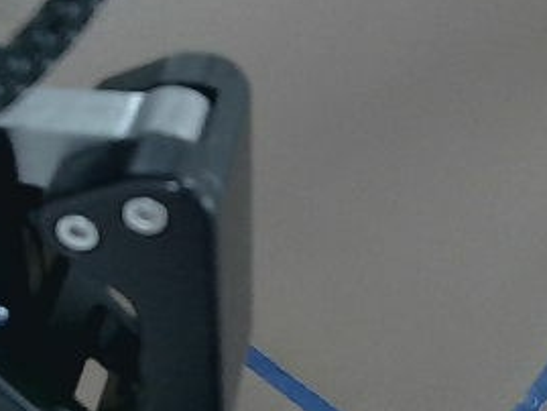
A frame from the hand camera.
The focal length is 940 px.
Is point (387, 373) nearer to the camera than point (175, 397), or the other way round?

point (175, 397)

In this image, which is closer: point (23, 114) or point (438, 255)?

point (23, 114)

Let me know the depth of point (468, 275). Roughly is fine. Spell it out.

four hundred seventy-three millimetres

How far off is point (421, 261) from point (387, 373)? Roughly is fine. Spell it out.

sixty-two millimetres

What's the range from the camera to point (161, 92)? Roughly is fine. Spell it out.

one hundred twenty-three millimetres

From this vantage point, how far off is point (421, 261)? Roughly is fine. Spell it out.

four hundred seventy-nine millimetres

Could you tell me how far apart point (23, 114) and point (161, 92) really are? Roughly is fine. Spell it out.

nineteen millimetres

